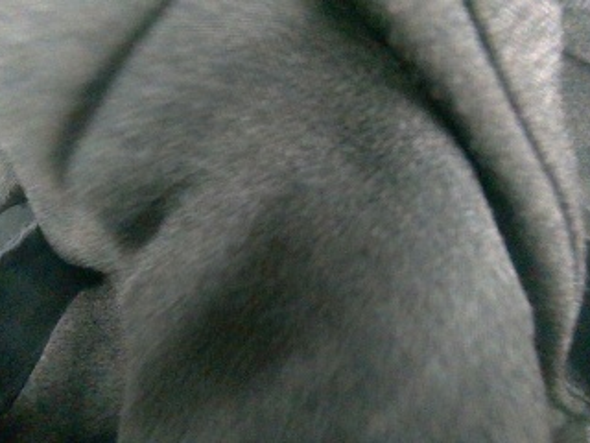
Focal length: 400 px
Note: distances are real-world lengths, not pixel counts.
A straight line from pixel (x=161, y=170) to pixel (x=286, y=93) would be 2.7 cm long.
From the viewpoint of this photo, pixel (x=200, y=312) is 6.4 cm away.
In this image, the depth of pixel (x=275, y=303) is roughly 6.3 cm.
